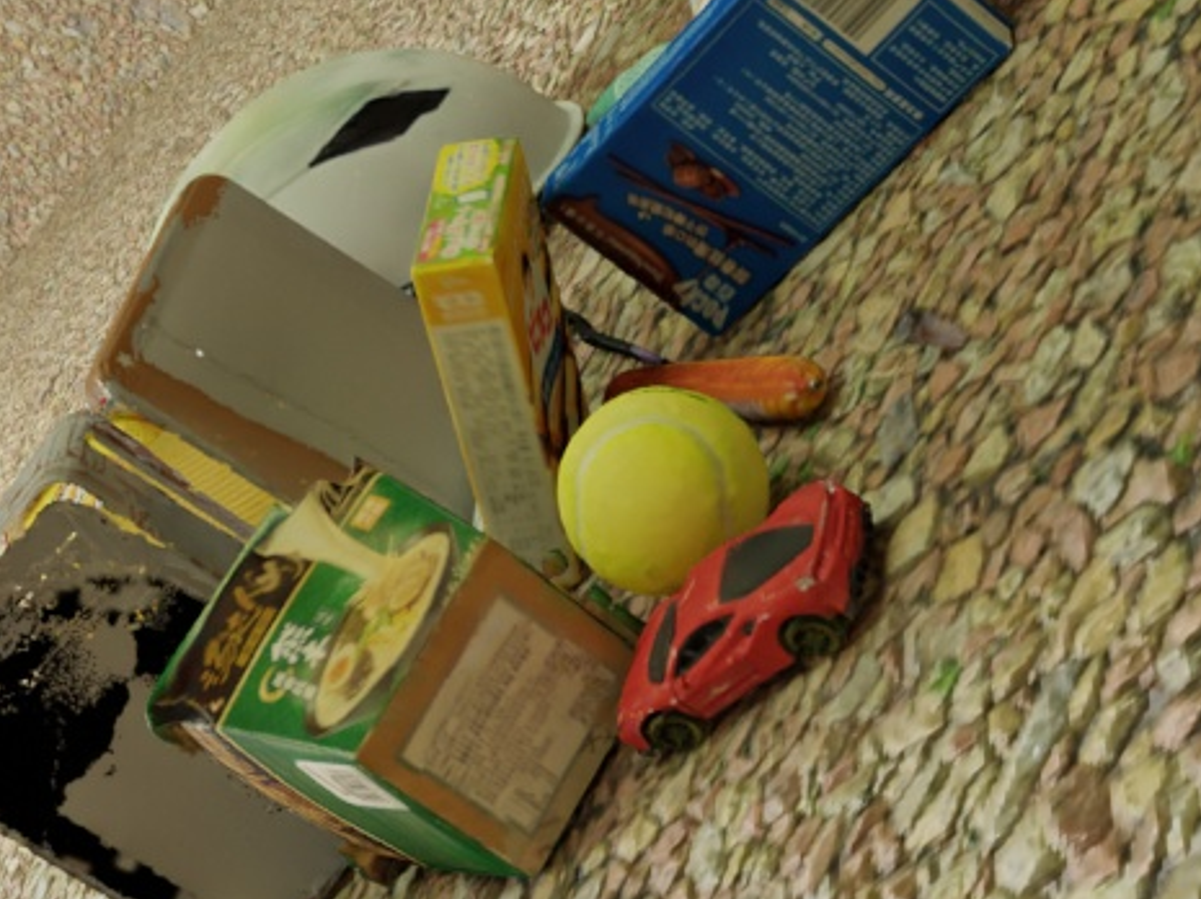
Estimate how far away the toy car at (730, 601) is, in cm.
68.4
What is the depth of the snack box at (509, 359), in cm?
84.1
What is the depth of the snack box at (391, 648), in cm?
75.3
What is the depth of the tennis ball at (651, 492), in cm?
73.3
